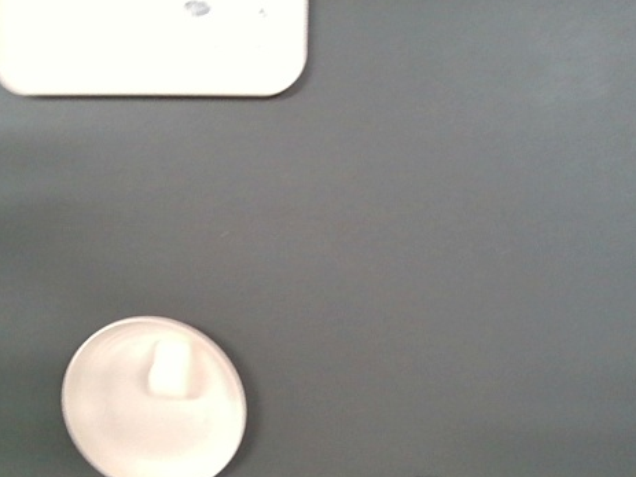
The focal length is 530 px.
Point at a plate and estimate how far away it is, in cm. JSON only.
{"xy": [117, 439], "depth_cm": 59.5}
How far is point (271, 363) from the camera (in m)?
0.57
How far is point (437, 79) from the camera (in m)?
0.49
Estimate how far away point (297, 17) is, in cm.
48.8
